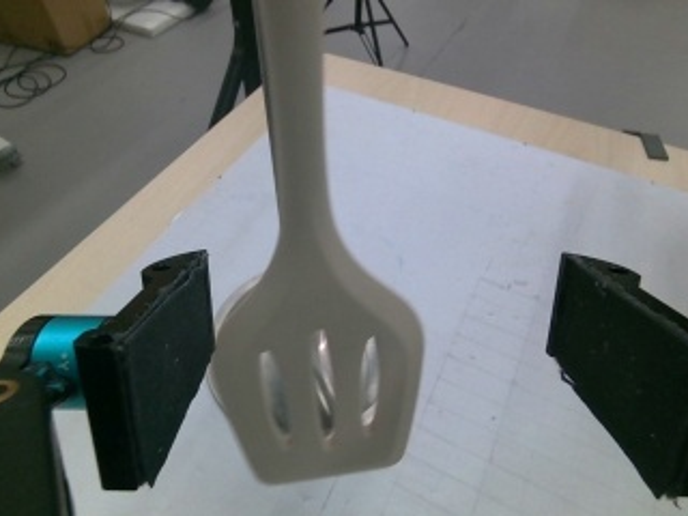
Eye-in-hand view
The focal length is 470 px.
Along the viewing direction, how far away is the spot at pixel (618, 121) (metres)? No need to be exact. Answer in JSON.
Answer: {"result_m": 1.6}
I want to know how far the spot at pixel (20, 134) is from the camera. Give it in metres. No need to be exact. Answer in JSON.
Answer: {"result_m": 1.5}
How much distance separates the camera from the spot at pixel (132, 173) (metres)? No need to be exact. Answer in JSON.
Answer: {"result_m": 1.4}
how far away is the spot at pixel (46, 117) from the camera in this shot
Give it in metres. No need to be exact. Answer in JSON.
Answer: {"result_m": 1.5}
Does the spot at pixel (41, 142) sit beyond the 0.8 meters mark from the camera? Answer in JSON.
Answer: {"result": true}
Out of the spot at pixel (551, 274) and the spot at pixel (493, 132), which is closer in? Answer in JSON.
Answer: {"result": "spot at pixel (551, 274)"}
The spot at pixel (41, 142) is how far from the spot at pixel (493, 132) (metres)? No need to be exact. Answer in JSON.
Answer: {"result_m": 1.5}
